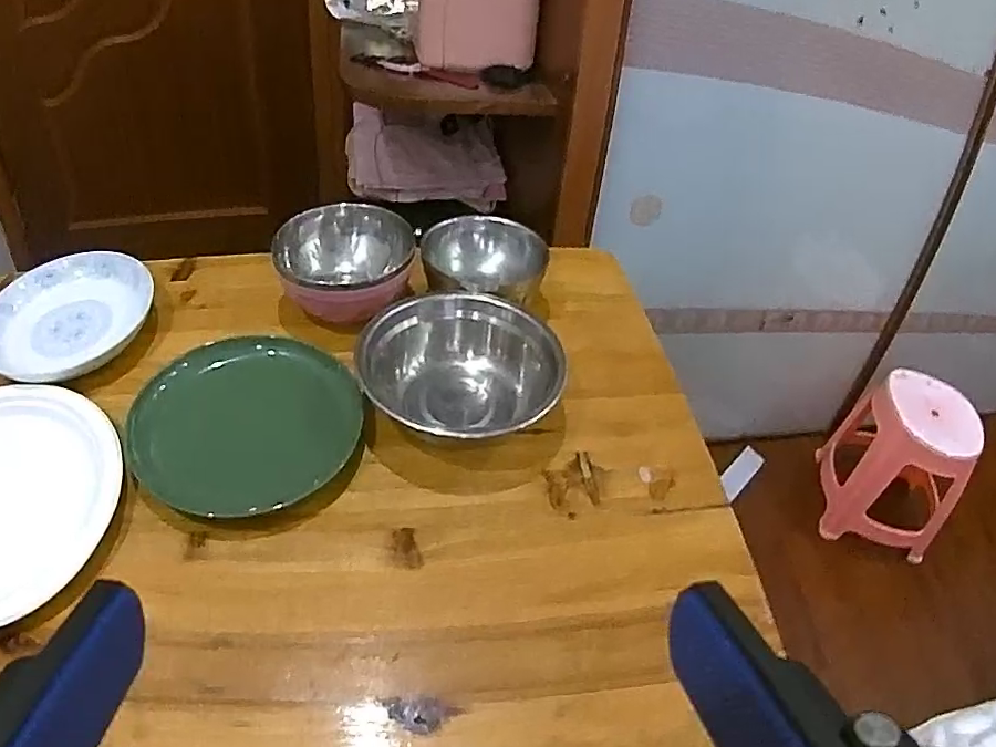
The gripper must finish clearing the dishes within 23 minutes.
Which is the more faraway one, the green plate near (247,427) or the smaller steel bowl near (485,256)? the smaller steel bowl
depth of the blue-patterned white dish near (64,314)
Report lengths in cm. around 57.9cm
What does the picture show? A wooden table holds several plates and metal bowls, with a pink stool on the floor beside it and two blue gripper fingers in the foreground.
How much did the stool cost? Can't tell from the photo.
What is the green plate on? The green plate is on the wooden table.
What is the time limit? 23 minutes
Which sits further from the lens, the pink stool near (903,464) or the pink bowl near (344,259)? the pink stool
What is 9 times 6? 54
